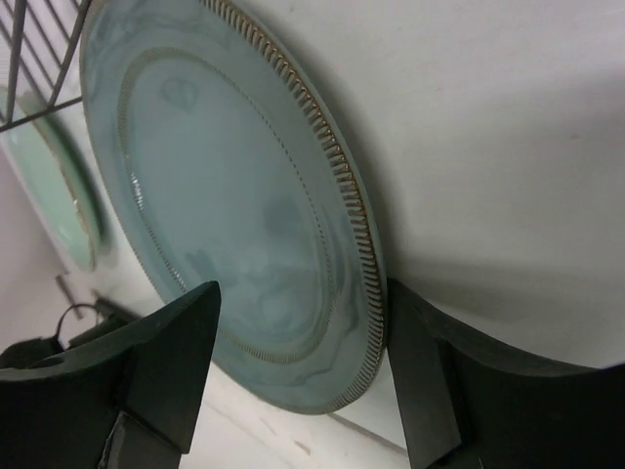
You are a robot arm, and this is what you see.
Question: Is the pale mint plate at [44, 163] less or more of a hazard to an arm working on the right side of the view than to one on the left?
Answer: Less

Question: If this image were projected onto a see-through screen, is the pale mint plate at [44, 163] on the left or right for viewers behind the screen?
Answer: Right

